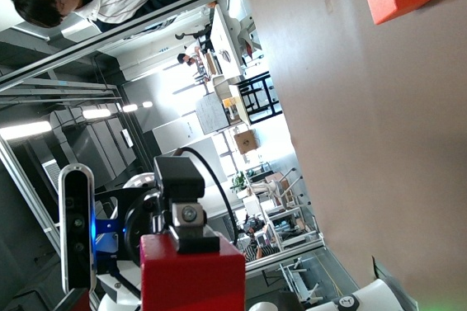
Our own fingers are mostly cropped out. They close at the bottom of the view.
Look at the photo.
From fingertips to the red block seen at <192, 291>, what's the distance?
roughly 0.8 inches
